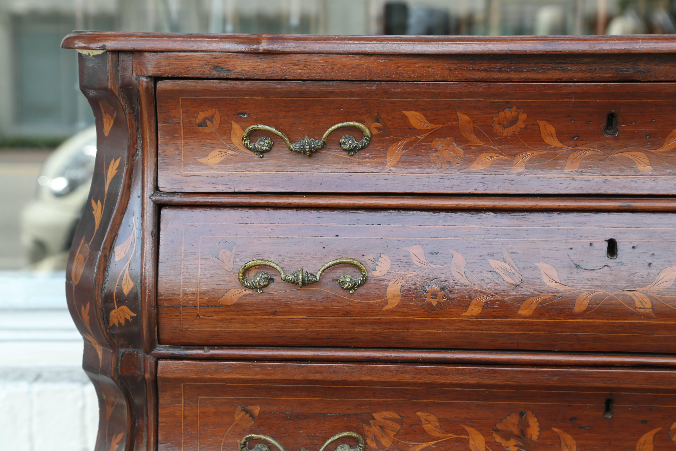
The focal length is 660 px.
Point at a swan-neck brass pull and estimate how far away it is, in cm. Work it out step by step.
Pixel: (301, 274)
Endpoints: (237, 276), (367, 274)
Apparent size = sqrt((367 - 237)^2 + (276 - 274)^2) = 130 px
Physical size ≈ 13.0 cm
Depth = focal length * physical size / apparent size = 660 * 13.0 / 130 = 66.0 cm
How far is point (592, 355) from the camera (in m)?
0.661
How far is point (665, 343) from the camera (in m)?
0.659
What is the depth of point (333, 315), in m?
0.665
